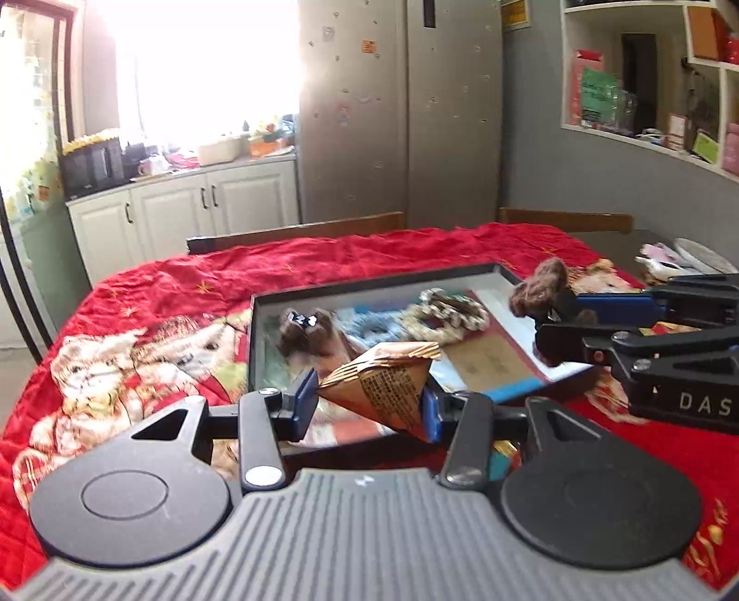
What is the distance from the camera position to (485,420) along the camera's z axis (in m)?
0.084

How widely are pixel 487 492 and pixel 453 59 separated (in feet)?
5.151

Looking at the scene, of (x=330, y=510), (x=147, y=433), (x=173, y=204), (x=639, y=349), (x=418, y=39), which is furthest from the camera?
(x=173, y=204)

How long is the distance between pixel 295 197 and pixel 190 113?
95.0 centimetres

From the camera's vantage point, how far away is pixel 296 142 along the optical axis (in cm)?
130.7

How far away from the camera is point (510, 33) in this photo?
1.181m

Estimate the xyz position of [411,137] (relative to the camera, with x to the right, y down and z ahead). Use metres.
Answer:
(0.189, -0.653, 1.325)

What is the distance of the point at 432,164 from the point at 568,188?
0.592 m

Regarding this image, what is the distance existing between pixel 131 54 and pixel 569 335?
250.7cm

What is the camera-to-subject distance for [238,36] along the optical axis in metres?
1.540

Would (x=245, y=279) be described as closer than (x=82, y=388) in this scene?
No

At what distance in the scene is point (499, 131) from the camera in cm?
138.8

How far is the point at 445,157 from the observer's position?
4.580ft

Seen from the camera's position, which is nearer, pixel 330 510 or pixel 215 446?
pixel 330 510

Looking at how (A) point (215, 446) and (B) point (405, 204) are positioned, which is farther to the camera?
(B) point (405, 204)

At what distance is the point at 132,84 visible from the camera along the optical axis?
1.470 metres

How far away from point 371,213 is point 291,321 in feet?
3.870

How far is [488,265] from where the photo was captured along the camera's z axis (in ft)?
1.444

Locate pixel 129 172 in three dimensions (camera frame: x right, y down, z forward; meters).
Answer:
(-1.283, -0.660, 1.457)

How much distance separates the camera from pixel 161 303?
428 mm

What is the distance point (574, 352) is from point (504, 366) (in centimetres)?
18.9

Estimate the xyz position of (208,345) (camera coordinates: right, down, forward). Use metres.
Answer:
(-0.179, 0.058, 0.359)

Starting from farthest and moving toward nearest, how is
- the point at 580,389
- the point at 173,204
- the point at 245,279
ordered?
1. the point at 173,204
2. the point at 245,279
3. the point at 580,389
